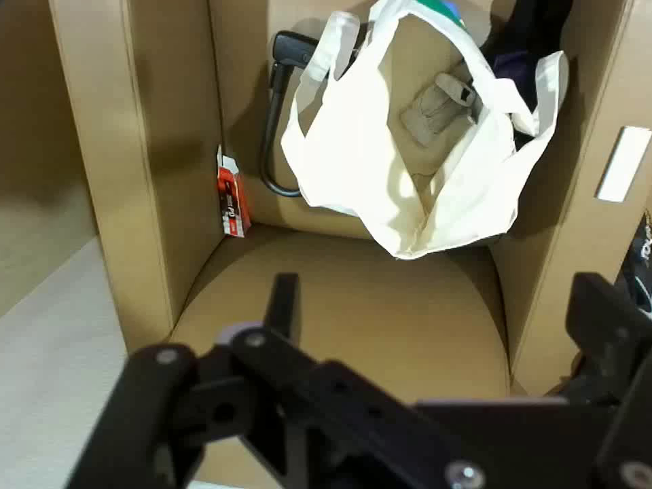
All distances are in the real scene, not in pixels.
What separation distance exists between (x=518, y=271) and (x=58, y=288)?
3.573 ft

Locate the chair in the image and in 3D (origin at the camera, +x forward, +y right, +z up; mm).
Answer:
(375, 319), at (818, 83, -124)

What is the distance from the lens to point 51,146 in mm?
1255

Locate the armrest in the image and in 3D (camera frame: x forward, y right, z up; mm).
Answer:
[579, 238], at (642, 333, 8)

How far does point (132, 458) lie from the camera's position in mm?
82

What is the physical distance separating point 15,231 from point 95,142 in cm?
63.3

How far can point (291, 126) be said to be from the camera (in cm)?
59.9

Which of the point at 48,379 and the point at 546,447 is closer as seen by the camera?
the point at 546,447

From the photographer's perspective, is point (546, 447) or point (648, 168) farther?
point (648, 168)

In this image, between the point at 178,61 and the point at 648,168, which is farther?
the point at 178,61

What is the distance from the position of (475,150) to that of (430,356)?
13.29 inches

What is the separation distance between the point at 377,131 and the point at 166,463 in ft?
2.173

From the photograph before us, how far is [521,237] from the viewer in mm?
789

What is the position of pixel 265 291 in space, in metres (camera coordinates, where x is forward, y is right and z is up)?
(0.882, -0.106, -0.083)

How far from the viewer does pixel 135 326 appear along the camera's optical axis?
86.7 cm

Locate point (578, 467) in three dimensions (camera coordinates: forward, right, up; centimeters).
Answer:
(8.0, 4.1, -3.6)

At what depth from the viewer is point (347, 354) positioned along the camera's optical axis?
77.7cm

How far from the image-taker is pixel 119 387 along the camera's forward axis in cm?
10.0

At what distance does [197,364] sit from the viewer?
114 millimetres
